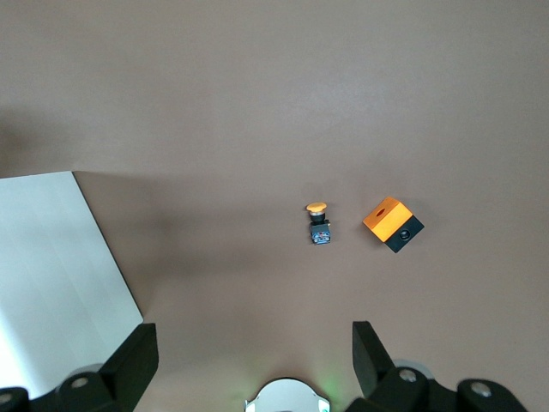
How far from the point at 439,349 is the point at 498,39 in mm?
620

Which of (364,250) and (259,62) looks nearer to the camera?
(259,62)

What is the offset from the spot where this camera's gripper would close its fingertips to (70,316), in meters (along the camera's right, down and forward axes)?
(-0.315, 0.113, 0.358)

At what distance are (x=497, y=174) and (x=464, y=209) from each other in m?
0.090

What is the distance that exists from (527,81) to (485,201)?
0.744 ft

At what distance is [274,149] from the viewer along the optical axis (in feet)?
2.108

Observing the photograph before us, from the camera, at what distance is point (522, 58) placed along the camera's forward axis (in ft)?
1.949

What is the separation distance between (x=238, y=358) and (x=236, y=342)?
0.040 meters

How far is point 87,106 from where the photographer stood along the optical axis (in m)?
0.641

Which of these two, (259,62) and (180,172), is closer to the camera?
(259,62)

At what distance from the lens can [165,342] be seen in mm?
729

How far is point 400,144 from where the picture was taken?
63.1 centimetres

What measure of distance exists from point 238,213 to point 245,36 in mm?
332

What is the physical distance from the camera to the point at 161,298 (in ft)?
2.330

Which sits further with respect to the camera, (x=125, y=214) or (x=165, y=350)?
(x=165, y=350)

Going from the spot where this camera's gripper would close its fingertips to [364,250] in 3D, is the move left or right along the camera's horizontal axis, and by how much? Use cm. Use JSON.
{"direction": "right", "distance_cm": 19.0}

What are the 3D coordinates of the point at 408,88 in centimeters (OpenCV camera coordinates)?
(24.5, -22.0, 61.2)

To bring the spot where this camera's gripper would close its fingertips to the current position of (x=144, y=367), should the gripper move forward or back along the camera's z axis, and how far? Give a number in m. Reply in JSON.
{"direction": "back", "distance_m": 0.028}

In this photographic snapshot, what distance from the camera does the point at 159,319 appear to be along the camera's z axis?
2.363 ft

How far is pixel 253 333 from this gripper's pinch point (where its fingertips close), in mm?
594

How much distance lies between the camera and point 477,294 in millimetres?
681

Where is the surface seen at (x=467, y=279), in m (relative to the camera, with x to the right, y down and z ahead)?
(0.391, 0.148, 0.676)

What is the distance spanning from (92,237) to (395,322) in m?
0.642

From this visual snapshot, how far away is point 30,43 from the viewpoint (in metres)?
0.623

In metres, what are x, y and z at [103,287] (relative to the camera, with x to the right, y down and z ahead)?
(-0.329, 0.152, 0.627)
